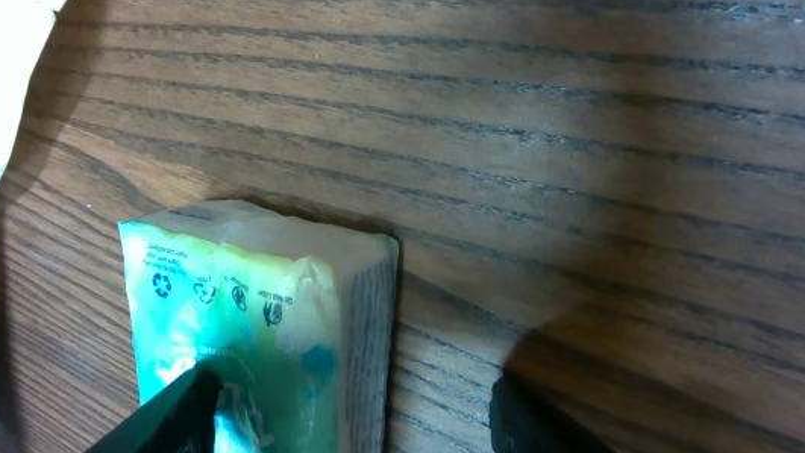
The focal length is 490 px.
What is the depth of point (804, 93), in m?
0.068
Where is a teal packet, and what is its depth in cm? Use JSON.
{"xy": [261, 287], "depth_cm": 8.2}
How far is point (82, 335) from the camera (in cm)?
15.1
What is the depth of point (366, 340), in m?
0.091
